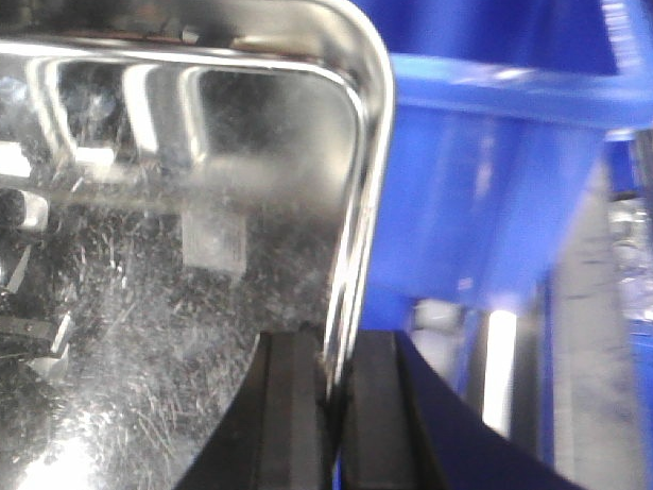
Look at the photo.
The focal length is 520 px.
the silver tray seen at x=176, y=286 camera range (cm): 18
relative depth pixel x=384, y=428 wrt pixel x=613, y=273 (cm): -26
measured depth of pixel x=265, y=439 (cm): 8
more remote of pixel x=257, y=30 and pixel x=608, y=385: pixel x=608, y=385
